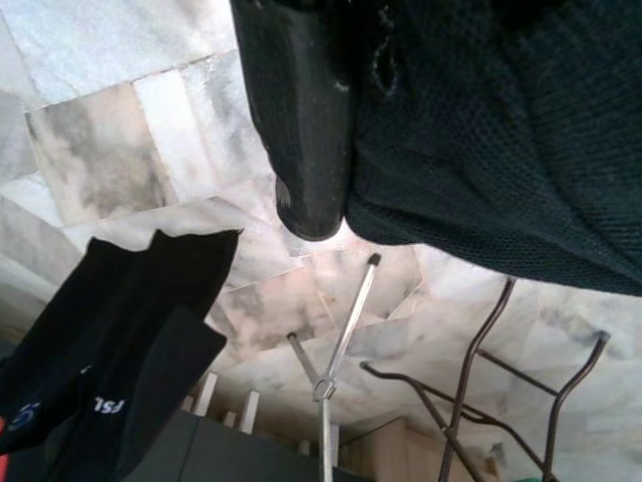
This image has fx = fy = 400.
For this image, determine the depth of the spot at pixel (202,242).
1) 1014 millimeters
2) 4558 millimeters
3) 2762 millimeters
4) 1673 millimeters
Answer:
1
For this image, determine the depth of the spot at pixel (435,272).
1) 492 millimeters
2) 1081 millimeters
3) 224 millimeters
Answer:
2
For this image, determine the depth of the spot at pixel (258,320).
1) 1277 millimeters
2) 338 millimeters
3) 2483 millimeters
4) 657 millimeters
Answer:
1
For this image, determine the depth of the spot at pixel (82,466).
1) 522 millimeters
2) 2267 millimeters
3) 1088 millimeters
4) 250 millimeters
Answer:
1
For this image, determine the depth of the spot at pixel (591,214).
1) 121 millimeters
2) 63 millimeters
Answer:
2
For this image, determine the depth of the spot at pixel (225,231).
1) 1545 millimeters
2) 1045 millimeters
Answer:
2
